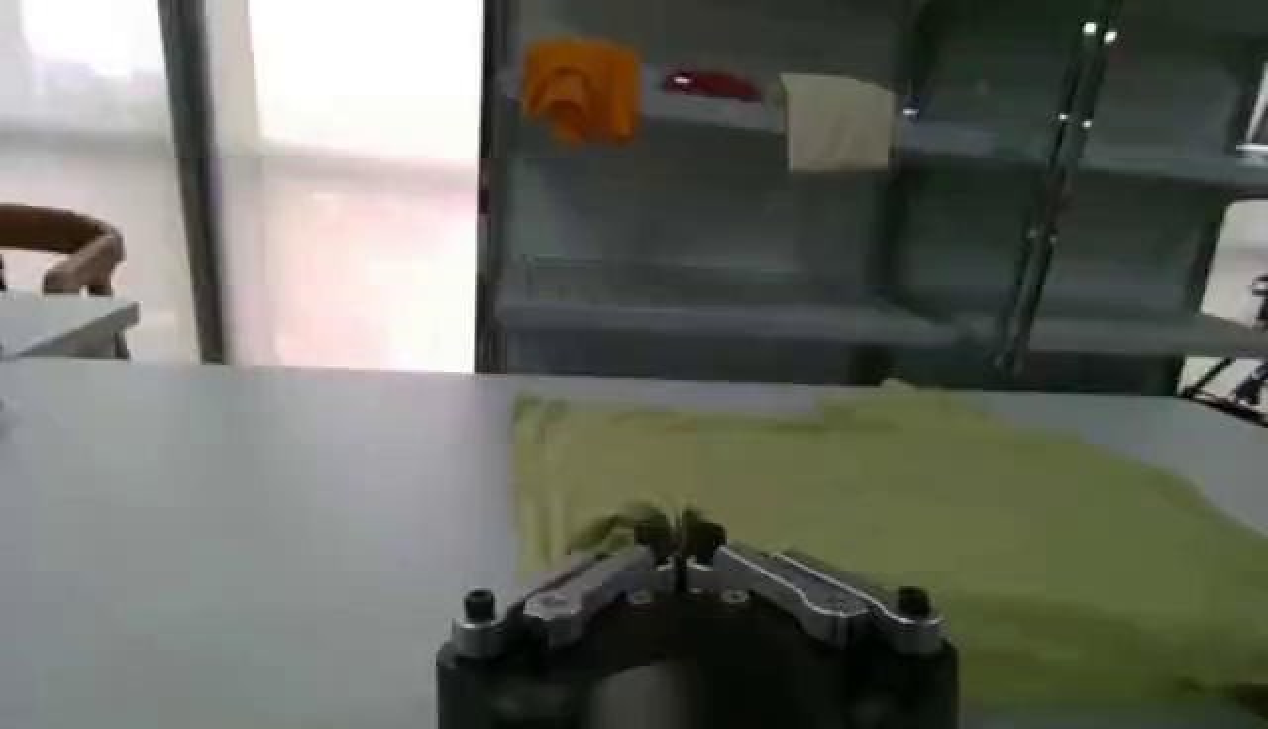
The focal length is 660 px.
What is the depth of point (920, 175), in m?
1.479
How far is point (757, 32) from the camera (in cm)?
144.0
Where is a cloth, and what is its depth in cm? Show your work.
Location: (579, 82)
Endpoints: (522, 90), (636, 90)
Size in the image = 636 - 522 = 114 px
Actual size ≈ 18.4 cm
Distance from the camera = focal length × actual size / size in the image = 660 × 18.4 / 114 = 106.5 cm
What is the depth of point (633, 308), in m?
1.185
